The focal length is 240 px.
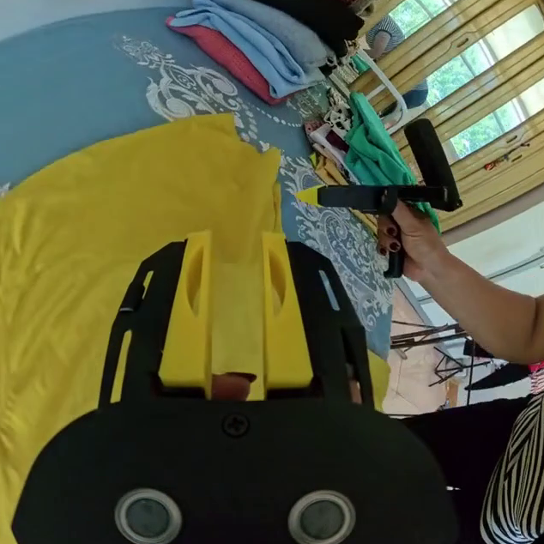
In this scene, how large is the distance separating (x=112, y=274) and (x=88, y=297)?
0.111ft

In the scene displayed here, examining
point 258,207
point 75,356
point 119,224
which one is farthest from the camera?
point 258,207

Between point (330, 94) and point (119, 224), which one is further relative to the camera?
point (330, 94)

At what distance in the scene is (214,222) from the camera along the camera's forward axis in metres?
0.304

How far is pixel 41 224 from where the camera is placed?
160 mm

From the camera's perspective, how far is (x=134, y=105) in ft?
0.861

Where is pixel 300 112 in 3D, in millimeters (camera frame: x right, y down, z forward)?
(95, -447, 594)

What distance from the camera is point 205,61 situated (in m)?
0.398

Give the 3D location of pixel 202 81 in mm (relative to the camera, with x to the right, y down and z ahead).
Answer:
(-129, -377, 372)

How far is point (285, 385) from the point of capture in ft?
0.219

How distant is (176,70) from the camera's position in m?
0.335

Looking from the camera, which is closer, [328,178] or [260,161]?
[260,161]

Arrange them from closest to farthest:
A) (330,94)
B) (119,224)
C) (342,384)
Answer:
(342,384), (119,224), (330,94)

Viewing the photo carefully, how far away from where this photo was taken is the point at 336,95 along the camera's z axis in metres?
0.845

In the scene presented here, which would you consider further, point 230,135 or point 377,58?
point 377,58

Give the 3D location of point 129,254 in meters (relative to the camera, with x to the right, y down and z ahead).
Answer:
(-0.147, -0.016, 0.222)

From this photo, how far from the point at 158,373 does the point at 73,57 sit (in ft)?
1.579

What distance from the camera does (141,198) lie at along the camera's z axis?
9.49 inches

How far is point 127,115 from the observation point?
0.253 m

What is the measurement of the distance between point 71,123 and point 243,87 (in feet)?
1.334

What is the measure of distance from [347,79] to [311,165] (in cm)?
96.7

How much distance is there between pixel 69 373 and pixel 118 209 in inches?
6.93

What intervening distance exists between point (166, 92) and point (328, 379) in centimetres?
45.1
